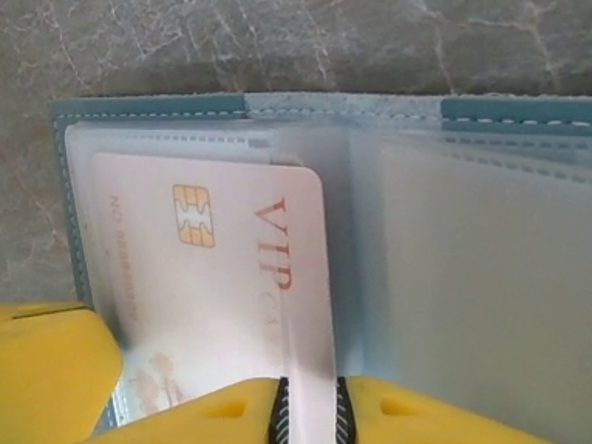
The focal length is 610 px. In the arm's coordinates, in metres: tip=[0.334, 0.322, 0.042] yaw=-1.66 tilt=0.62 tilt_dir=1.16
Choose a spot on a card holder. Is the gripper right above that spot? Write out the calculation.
Card holder: at (577, 277)
Spot straight below the gripper: (333, 384)
Gap right in the picture ≈ 0.035 m
Gap up in the picture ≈ 0.027 m
Picture right, in the arm's axes = (cos(yaw), sin(yaw)) = (cos(-1.66), sin(-1.66)) = (-0.089, -0.996)
Picture up, in the arm's axes = (-sin(yaw), cos(yaw)) = (0.996, -0.089)
Move = gap right × picture right + gap up × picture up = 0.035 × (-0.089, -0.996) + 0.027 × (0.996, -0.089) = (0.024, -0.037) m
Goal = tip + move = (0.334, 0.322) + (0.024, -0.037) = (0.358, 0.285) m
Distance to move = √(0.024² + (-0.037)²) = 0.044 m
Lined up (within 0.02 m)? 0.044 ≥ 0.02, so no
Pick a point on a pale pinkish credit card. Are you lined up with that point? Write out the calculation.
Pale pinkish credit card: at (214, 257)
Spot straight below the gripper: (333, 384)
Gap right in the picture ≈ -0.026 m
Gap up in the picture ≈ 0.016 m
Picture right, in the arm's axes = (cos(yaw), sin(yaw)) = (cos(-1.66), sin(-1.66)) = (-0.089, -0.996)
Picture up, in the arm's axes = (-sin(yaw), cos(yaw)) = (0.996, -0.089)
Move = gap right × picture right + gap up × picture up = -0.026 × (-0.089, -0.996) + 0.016 × (0.996, -0.089) = (0.018, 0.024) m
Goal = tip + move = (0.334, 0.322) + (0.018, 0.024) = (0.352, 0.346) m
Distance to move = √(0.018² + 0.024²) = 0.030 m
Lined up (within 0.02 m)? 0.030 ≥ 0.02, so no
